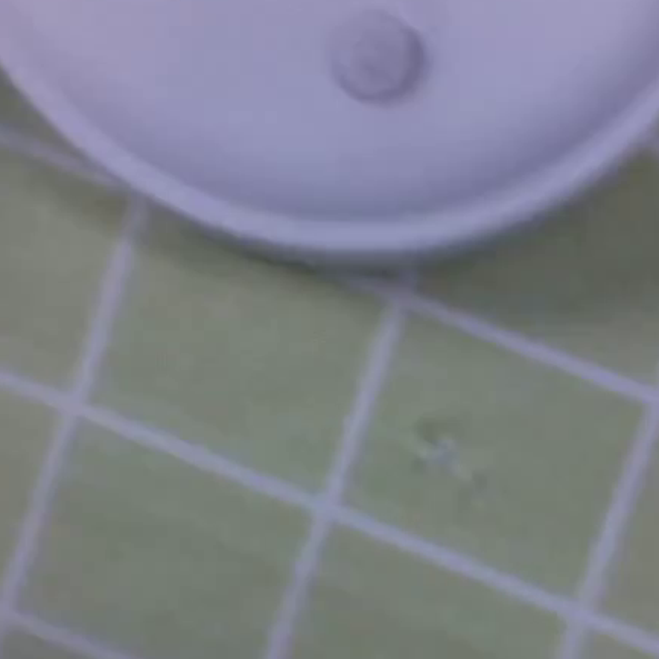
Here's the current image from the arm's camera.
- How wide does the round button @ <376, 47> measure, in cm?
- 1.4 cm
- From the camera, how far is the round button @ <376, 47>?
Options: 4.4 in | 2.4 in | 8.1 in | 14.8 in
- 8.1 in
